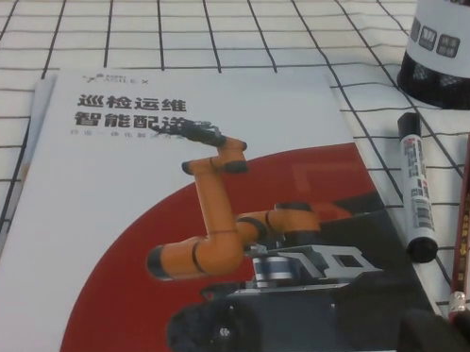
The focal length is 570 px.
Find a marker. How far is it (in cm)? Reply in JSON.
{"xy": [418, 185], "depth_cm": 34.4}
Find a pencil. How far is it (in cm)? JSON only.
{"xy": [463, 221], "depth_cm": 33.4}
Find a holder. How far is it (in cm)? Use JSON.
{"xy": [468, 57], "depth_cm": 42.1}
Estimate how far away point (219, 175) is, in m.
0.361
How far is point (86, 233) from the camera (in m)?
0.312
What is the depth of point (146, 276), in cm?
28.9
